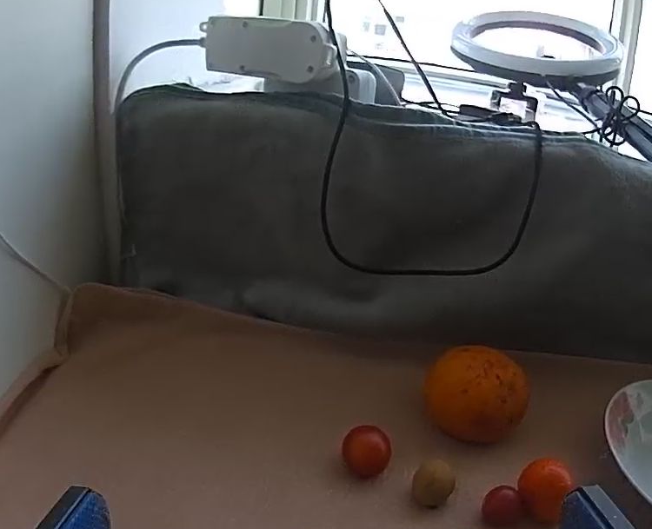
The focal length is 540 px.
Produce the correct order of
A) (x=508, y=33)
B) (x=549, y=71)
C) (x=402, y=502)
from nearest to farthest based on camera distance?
(x=402, y=502)
(x=549, y=71)
(x=508, y=33)

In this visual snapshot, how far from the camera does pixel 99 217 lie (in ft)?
1.466

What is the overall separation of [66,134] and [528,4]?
1027 mm

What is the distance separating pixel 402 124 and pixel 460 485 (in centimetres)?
24.6

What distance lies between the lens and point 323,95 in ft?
1.318

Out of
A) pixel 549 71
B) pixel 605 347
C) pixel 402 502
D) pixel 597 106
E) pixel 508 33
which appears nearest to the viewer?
pixel 402 502

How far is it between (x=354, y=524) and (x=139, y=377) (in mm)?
202

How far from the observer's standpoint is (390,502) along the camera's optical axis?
0.297 m

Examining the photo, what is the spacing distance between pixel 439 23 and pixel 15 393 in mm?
1077

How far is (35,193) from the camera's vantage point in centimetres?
35.5

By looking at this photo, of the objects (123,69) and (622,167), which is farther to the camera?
(123,69)

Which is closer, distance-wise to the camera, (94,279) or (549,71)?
(94,279)

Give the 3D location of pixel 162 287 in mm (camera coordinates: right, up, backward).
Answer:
(-143, -18, -453)

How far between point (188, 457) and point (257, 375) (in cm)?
9.8

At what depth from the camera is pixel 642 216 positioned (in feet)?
1.190

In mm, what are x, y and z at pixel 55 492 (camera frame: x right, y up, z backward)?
(-167, -134, -273)

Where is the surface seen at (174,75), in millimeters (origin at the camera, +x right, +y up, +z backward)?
(-138, 177, -457)

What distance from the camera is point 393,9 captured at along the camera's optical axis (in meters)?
1.079

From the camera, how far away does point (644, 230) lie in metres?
0.365

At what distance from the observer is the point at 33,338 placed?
0.370 metres

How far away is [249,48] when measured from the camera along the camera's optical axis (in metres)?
0.414

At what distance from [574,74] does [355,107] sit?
36.0 centimetres

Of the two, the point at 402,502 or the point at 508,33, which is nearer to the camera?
the point at 402,502
